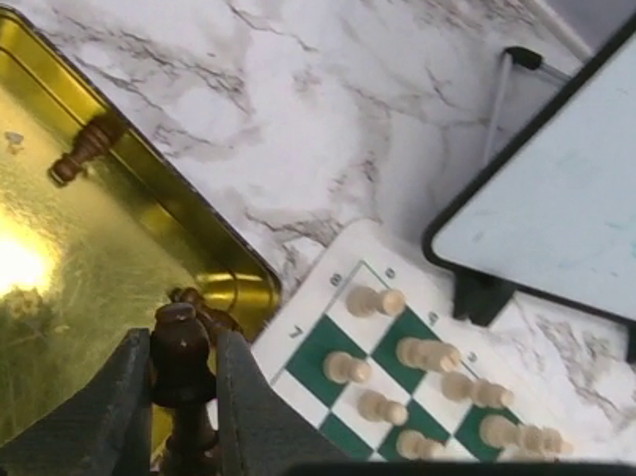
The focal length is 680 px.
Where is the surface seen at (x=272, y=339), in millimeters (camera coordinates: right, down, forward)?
(-24, 52, 349)

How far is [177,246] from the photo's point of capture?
32.5 cm

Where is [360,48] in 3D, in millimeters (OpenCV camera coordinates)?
(22, -106, 391)

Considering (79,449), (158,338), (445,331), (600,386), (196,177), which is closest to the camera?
(79,449)

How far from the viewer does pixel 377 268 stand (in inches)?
15.13

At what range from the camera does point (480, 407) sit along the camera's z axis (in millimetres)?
414

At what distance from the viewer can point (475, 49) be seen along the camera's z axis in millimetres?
432

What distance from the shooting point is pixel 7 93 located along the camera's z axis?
289mm

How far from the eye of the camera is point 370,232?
1.260ft

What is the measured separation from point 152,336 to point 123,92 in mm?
212

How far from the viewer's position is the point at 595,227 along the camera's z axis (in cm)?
37.5

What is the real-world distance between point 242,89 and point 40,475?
302 mm

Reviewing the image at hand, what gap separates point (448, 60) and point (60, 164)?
0.791ft

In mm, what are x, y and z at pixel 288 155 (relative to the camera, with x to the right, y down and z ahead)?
(-17, -43, 363)

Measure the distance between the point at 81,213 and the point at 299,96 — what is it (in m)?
0.134

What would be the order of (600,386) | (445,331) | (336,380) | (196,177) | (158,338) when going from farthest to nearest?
1. (600,386)
2. (445,331)
3. (336,380)
4. (196,177)
5. (158,338)

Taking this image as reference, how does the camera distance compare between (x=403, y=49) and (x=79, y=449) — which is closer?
(x=79, y=449)

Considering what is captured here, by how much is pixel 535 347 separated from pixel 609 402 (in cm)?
7.4

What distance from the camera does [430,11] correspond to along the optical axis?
417mm

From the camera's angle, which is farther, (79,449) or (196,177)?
(196,177)

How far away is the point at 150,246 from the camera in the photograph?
1.045ft

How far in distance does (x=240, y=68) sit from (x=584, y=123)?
164 millimetres

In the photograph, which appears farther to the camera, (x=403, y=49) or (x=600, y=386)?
(x=600, y=386)
